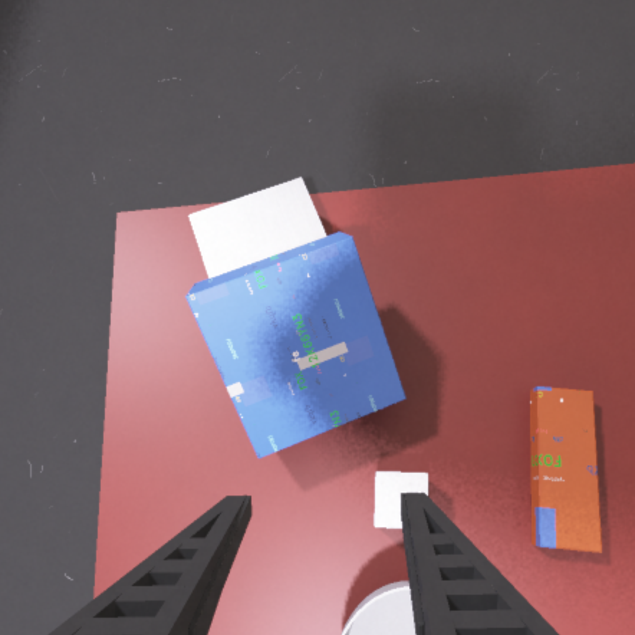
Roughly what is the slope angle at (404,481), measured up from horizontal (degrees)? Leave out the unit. 0
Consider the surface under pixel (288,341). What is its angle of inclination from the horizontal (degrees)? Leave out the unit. 35
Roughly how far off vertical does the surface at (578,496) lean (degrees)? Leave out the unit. 90
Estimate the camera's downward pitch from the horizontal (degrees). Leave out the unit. 69
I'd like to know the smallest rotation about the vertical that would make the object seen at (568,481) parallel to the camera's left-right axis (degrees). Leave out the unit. 83
